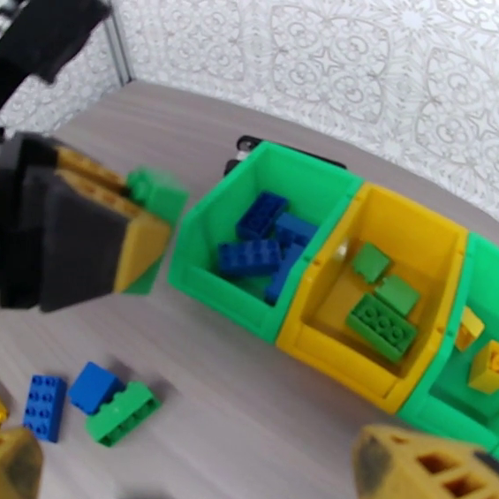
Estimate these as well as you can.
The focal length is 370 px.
Q1. Does the claw lie to the left of the small green lego located at column 394, row 291 here?
A. No B. Yes
A1. B. Yes

Q2. Which way — left or right — should the gripper slide to line up with the yellow plastic bin located at column 426, row 245?
A. right B. left
A2. A. right

